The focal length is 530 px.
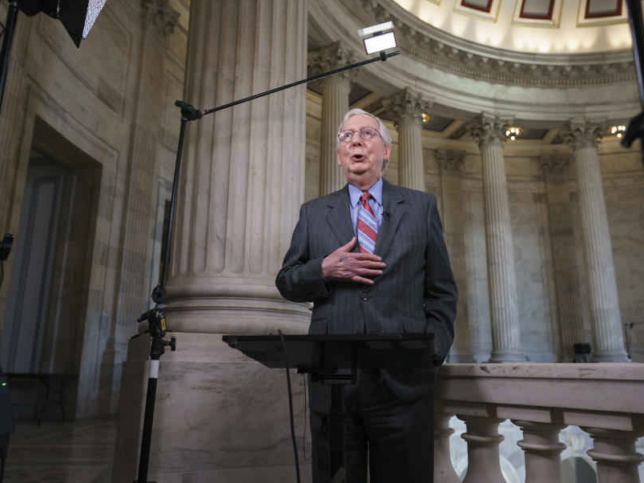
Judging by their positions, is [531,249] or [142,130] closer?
[142,130]

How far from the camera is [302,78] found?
5025mm

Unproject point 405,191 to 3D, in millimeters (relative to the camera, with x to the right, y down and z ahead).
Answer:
(397, -236, 2519)

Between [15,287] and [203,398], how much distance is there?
8209 millimetres

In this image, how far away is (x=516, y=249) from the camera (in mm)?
19769

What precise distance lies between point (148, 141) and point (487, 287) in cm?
1297

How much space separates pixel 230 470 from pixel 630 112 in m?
18.1

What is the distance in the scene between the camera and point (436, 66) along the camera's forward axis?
54.0 ft

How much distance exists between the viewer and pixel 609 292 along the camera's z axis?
15.6m

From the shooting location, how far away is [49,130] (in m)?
9.00

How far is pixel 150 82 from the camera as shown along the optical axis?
37.7ft

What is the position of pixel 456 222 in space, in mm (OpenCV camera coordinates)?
(4944, -708, 19452)

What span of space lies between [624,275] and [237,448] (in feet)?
64.5

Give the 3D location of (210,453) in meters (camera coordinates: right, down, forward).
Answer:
(-0.68, 1.29, 3.29)

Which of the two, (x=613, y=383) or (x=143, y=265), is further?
(x=143, y=265)

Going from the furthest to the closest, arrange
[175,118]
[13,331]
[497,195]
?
[497,195], [175,118], [13,331]

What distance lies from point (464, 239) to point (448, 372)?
1727cm

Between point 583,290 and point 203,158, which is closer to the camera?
point 203,158

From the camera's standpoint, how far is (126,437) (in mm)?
3525

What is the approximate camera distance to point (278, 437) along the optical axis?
11.3ft

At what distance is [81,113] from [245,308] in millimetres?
7605

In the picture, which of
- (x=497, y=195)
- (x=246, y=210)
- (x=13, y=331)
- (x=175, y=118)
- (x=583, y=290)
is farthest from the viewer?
(x=583, y=290)

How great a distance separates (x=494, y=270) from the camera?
15.7 metres
